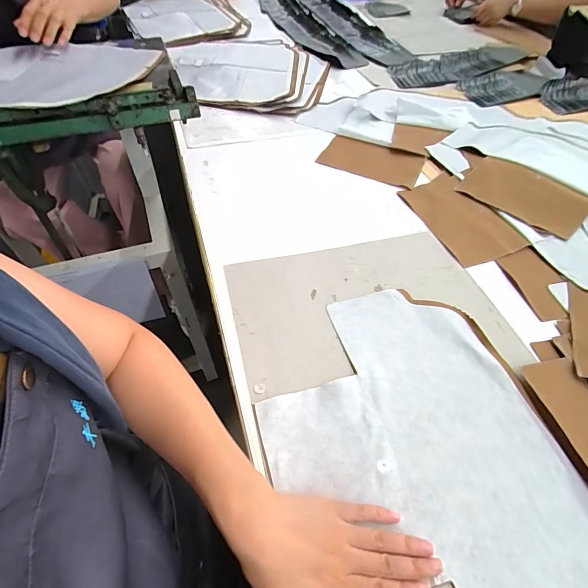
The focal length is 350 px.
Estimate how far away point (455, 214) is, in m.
0.614
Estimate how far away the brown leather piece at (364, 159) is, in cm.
72.3
